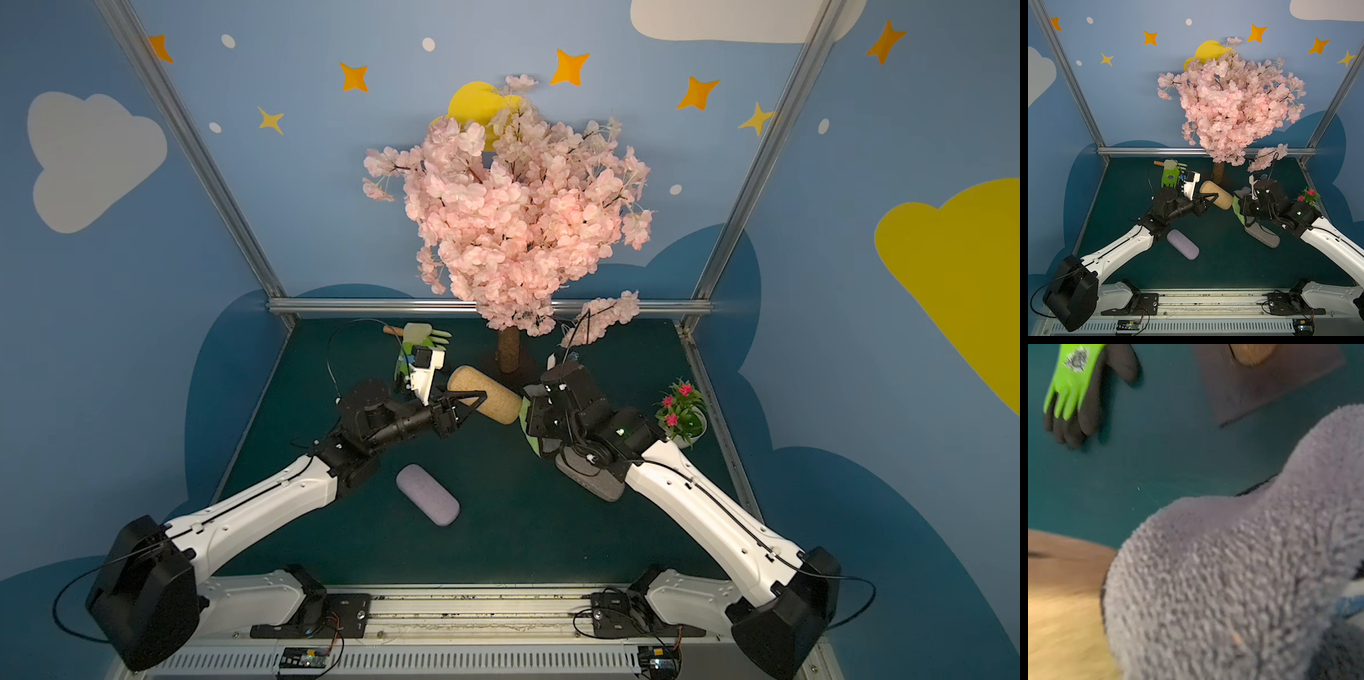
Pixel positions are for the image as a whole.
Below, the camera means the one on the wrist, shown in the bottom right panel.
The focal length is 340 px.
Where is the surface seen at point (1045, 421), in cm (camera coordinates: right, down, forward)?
(-21.9, -12.2, 48.5)

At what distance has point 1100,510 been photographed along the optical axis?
423 millimetres

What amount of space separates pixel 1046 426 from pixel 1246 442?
295mm

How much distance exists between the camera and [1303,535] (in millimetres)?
66

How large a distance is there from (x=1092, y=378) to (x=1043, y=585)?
430 millimetres

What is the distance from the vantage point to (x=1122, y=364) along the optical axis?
0.456 metres

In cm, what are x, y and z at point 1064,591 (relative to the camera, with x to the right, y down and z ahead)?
(-3.7, 2.1, 9.4)

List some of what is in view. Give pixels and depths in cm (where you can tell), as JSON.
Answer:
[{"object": "bunched cloth", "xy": [1227, 616]}, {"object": "green glove", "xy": [1077, 360], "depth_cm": 49.0}]

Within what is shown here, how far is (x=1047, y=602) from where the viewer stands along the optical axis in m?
0.091

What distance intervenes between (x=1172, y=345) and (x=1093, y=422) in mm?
141

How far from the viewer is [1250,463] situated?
36.5cm

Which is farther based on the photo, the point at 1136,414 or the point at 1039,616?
the point at 1136,414

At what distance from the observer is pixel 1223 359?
1.351 feet

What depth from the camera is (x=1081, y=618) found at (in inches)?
3.84

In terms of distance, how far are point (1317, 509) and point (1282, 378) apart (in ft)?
1.123

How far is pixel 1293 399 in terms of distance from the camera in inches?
14.46
